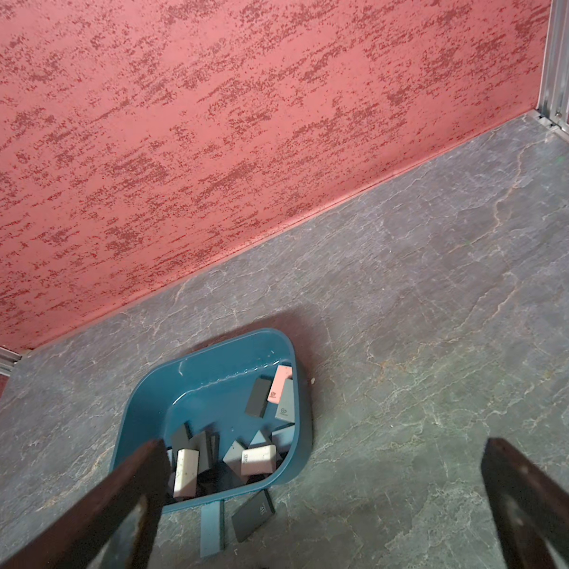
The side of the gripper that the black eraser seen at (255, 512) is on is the left.
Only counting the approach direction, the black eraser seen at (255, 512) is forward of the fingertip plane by 5.5 in.
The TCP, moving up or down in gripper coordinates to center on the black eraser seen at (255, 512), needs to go 10.9 in down.
